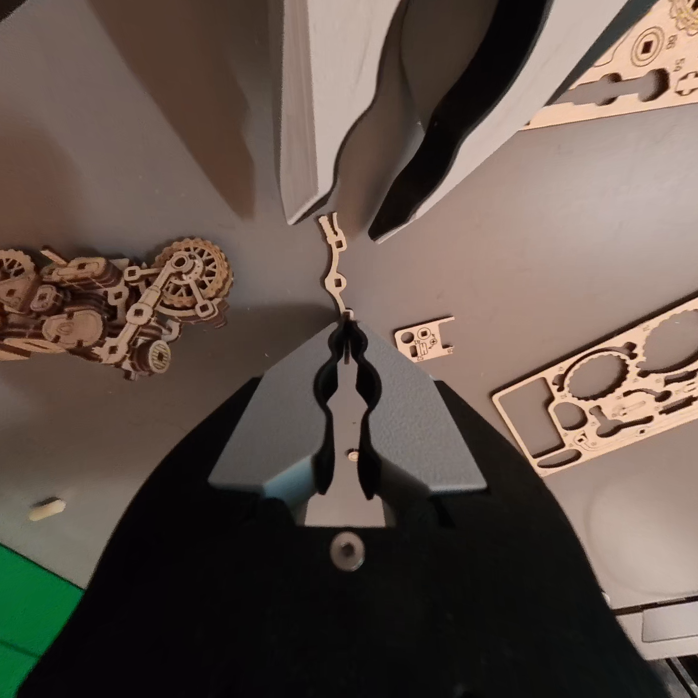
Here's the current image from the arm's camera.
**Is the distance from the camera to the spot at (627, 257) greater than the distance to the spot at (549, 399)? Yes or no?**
no

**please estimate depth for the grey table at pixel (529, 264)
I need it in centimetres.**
Roughly 14.4 cm.

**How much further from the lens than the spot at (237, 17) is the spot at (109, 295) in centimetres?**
Depth difference is 2.2 cm.

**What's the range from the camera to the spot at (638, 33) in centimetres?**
Estimated at 10.2 cm.

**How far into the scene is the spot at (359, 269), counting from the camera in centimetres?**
Maybe 14.5 cm.

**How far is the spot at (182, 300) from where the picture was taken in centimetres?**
It's roughly 12.4 cm from the lens.

